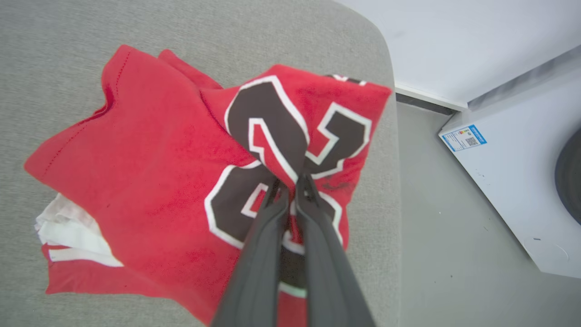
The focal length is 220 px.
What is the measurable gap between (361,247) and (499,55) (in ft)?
2.058

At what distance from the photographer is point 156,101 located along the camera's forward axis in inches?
7.02

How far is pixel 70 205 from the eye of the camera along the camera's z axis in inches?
6.52

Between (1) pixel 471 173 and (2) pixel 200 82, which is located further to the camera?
(1) pixel 471 173

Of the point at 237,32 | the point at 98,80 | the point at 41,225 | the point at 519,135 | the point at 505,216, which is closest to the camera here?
the point at 41,225

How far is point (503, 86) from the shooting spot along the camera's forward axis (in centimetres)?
61.5

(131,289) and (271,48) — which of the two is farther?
(271,48)

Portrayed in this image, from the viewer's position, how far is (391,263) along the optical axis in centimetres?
23.8

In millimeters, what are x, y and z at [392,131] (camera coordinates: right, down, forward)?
(134, -38, 285)

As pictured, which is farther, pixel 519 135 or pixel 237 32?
pixel 519 135

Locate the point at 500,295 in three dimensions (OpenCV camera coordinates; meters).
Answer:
(0.725, 0.462, 0.712)

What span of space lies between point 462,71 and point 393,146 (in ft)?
1.662

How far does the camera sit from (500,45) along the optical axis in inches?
19.29

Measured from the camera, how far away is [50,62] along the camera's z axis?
0.183m

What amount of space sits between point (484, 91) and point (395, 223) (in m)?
0.680

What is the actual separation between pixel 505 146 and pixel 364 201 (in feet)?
2.410

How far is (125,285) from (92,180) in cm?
8.4

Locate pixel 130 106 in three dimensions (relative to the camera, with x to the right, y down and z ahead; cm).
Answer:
(-12.9, -4.5, 17.8)

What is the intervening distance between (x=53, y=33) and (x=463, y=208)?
3.566 feet

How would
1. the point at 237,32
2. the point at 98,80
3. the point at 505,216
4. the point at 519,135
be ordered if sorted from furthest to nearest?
the point at 505,216 → the point at 519,135 → the point at 237,32 → the point at 98,80

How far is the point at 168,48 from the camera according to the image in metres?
0.219

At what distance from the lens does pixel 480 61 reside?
543 mm

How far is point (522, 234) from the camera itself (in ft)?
2.574
